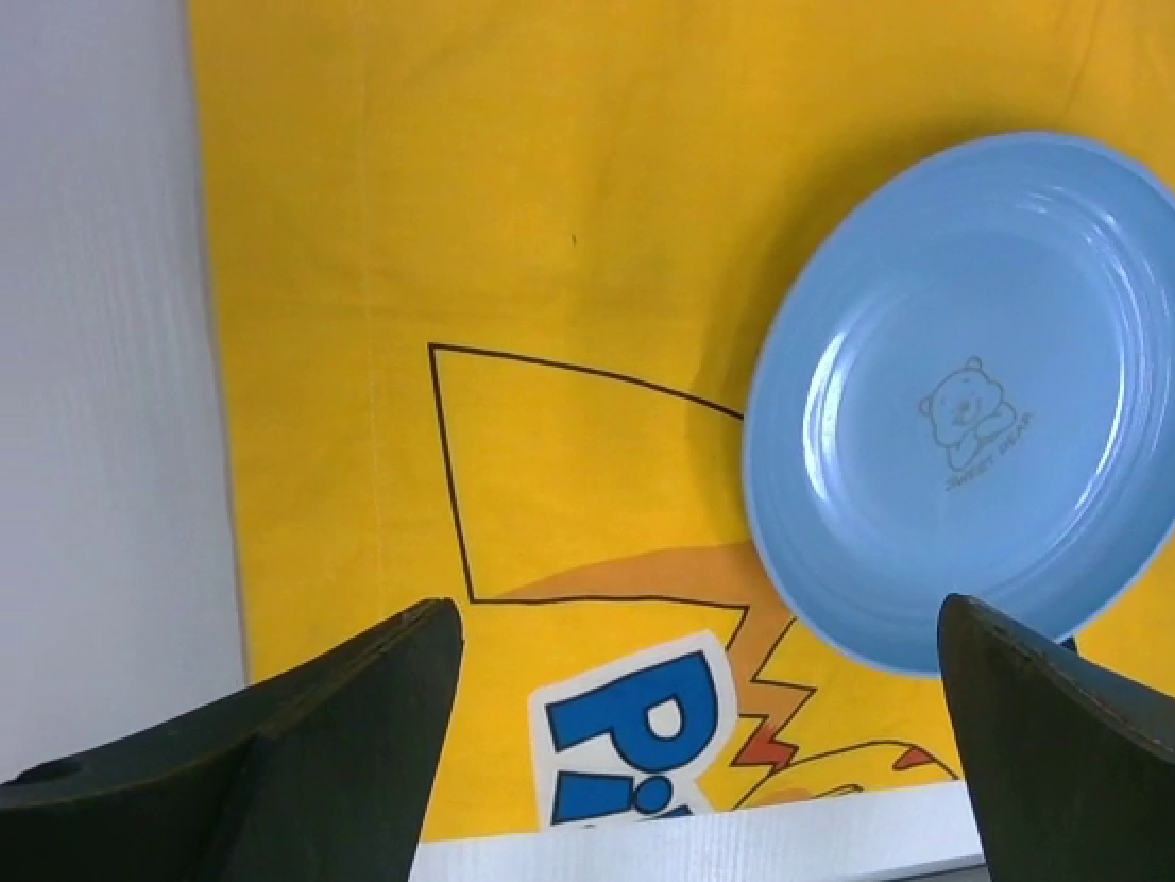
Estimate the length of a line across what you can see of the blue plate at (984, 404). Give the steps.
True size: about 19.7 cm
Edge pixels: (848, 651), (1121, 155)
Size in pixels = sqrt((1121 - 848)^2 + (651 - 155)^2) = 566 px
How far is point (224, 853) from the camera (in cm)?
7.7
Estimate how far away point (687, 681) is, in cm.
32.9
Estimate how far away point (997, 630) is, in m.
0.122
